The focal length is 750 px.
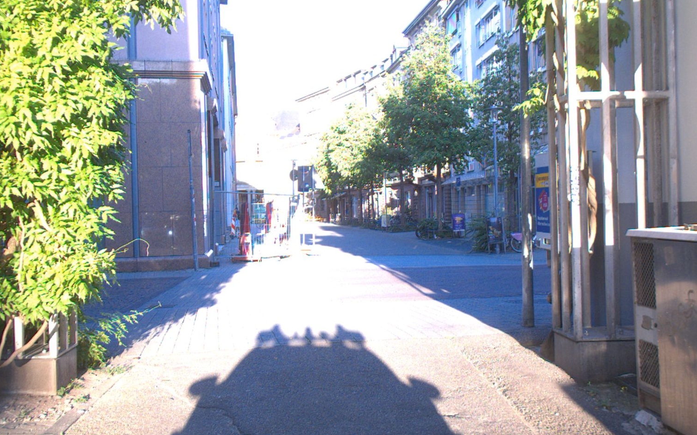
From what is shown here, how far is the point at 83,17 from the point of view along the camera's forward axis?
583cm

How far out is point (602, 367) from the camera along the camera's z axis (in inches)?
248

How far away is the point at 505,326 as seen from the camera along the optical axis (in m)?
8.72

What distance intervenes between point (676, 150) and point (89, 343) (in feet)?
18.2

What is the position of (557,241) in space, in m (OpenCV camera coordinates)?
(1.90, 0.20, 6.87)

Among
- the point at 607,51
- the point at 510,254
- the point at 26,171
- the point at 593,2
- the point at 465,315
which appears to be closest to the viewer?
the point at 26,171

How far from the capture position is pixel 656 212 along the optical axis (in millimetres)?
6908

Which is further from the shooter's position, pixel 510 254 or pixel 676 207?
pixel 510 254

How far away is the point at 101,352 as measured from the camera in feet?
23.4

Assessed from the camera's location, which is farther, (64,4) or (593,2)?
(593,2)

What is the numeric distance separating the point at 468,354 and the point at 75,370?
145 inches

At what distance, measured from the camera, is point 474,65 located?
176ft

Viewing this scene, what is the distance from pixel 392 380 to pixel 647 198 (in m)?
2.60

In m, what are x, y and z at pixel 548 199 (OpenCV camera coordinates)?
(2.21, -0.20, 8.37)

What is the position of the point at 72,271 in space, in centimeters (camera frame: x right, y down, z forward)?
(-206, 38, 553)

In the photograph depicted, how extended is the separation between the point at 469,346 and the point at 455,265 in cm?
1280

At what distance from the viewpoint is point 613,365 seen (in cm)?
631

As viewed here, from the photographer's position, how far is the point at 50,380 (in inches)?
237

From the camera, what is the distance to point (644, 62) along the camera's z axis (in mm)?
6898

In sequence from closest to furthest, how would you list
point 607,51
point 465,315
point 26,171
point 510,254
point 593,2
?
point 26,171 < point 607,51 < point 593,2 < point 465,315 < point 510,254

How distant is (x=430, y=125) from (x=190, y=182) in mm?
22779

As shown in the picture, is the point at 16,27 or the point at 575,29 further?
the point at 575,29

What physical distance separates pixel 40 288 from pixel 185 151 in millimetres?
14998
